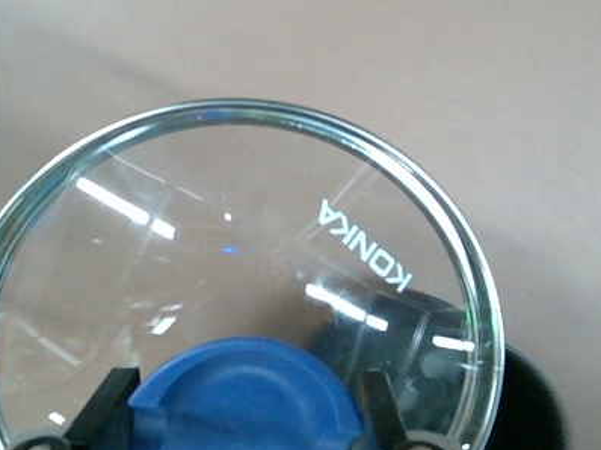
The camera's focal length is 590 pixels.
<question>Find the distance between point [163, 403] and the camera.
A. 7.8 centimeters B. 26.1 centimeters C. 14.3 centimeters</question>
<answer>C. 14.3 centimeters</answer>
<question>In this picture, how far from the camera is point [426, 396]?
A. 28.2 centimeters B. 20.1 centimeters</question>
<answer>B. 20.1 centimeters</answer>
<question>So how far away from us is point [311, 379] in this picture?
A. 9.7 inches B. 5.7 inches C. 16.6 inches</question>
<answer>B. 5.7 inches</answer>
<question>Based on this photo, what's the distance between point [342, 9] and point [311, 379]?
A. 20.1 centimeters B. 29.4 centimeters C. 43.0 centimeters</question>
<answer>B. 29.4 centimeters</answer>
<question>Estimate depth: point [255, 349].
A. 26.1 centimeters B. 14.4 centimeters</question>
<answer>B. 14.4 centimeters</answer>
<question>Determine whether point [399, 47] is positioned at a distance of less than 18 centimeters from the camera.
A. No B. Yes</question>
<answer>A. No</answer>
